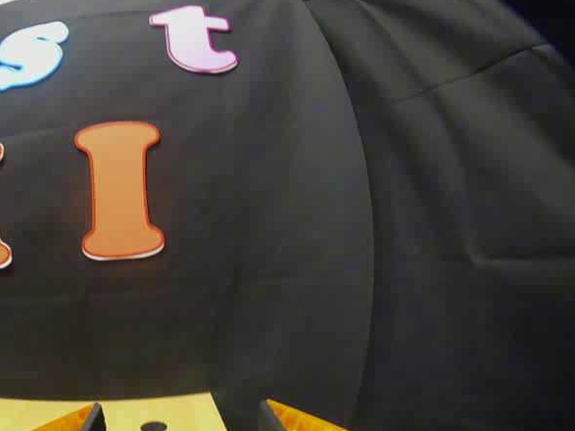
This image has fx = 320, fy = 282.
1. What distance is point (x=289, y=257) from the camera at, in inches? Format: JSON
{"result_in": 23.2}
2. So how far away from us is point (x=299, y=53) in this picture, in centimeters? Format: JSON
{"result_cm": 62.2}
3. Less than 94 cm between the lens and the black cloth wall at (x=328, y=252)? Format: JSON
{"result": true}
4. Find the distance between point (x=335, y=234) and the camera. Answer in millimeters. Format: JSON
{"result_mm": 571}
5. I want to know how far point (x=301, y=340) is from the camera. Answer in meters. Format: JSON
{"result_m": 0.565}
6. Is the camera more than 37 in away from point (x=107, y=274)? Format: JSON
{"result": false}
